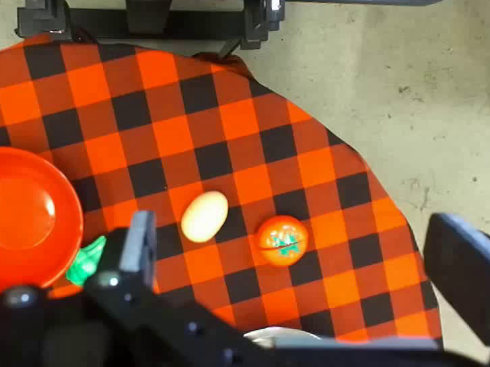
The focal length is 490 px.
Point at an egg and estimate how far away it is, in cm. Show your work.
Position in the image: (204, 218)
Edge pixels: (186, 239), (223, 193)
Span in pixels = √((223 − 186)² + (239 − 193)²) = 59 px
Real span ≈ 6.7 cm
Distance = focal length × real span ÷ span in pixels = 490 × 6.7 ÷ 59 = 55.6 cm
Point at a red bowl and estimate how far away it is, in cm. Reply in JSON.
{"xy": [4, 218], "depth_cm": 57.5}
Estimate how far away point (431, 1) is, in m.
0.487
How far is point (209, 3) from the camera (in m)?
1.260
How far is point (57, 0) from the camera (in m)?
0.484
